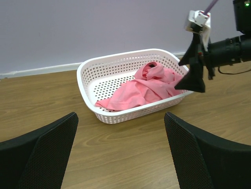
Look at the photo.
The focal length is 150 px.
Prompt: After going 30 centimetres forward, am I still short of the basket at (129, 114)?
Response: no

Prompt: does the gripper need to shift right to line up with the basket at (129, 114)
Response: yes

